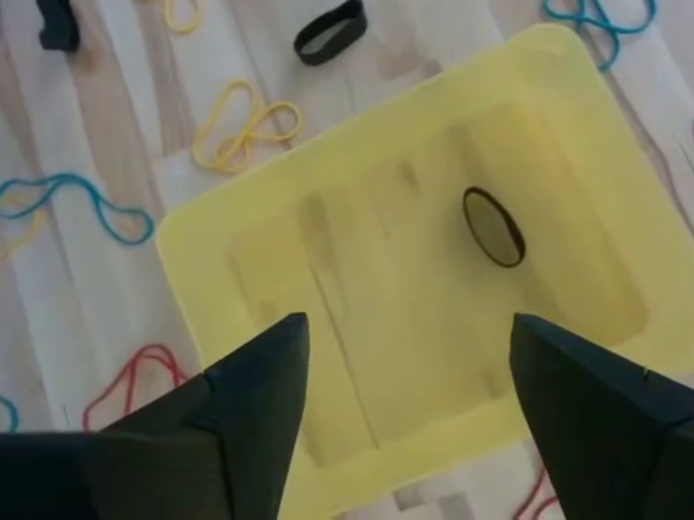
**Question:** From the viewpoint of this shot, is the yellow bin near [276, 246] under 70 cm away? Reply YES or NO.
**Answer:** YES.

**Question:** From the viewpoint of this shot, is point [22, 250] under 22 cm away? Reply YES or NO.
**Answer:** NO.

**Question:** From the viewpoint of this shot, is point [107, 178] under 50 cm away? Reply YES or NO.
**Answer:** YES.

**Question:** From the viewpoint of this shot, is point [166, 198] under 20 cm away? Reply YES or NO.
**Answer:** NO.

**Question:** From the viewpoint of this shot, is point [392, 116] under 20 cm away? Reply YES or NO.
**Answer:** NO.

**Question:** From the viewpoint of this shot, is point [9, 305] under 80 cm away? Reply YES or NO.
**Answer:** YES.

